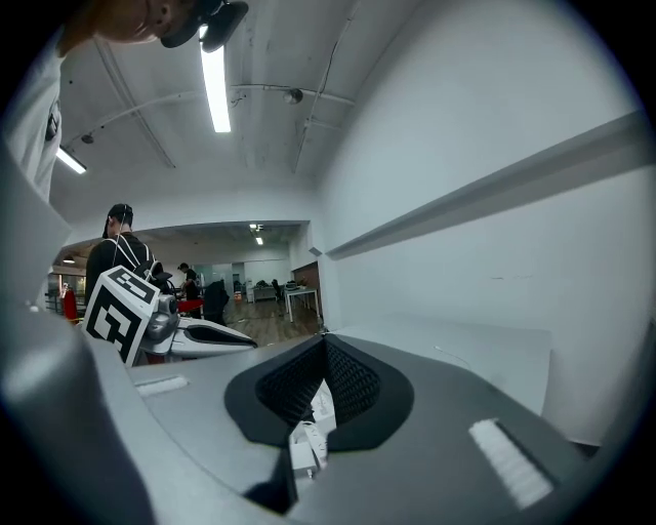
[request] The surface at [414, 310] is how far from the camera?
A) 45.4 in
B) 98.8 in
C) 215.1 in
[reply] A
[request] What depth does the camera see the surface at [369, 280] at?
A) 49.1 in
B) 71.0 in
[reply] B
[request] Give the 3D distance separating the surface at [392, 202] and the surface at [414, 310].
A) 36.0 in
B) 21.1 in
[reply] A
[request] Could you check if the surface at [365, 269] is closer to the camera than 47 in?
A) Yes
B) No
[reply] B
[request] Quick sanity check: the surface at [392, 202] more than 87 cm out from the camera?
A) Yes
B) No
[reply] A
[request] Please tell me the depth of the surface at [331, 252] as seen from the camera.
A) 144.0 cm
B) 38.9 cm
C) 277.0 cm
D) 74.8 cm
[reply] C
